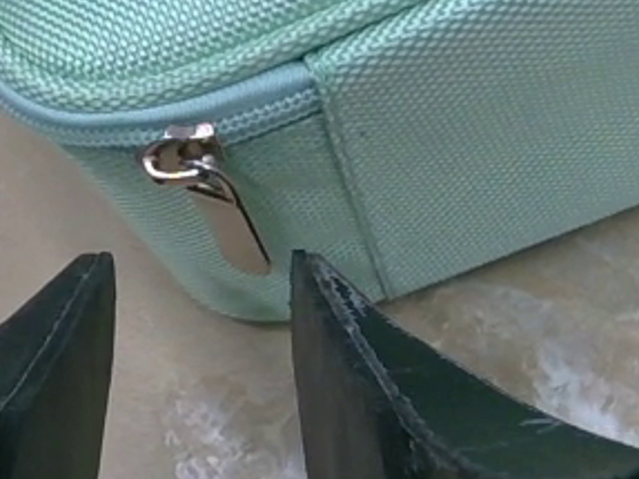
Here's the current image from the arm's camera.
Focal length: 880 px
Which is nearest the camera out of pixel 34,471 and pixel 537,41?
Pixel 34,471
Pixel 368,128 from pixel 537,41, distance?
2.9 cm
Roughly how far is pixel 441,448 from pixel 34,471 in the actual scene?
3.8 cm
So how far away from us is pixel 310,335 in this picture?
11.3 cm
Tell me which of pixel 306,47 and pixel 441,448 is more distant from the lens.
Pixel 306,47
Can you measure pixel 306,47 to pixel 217,214?
3.4 cm
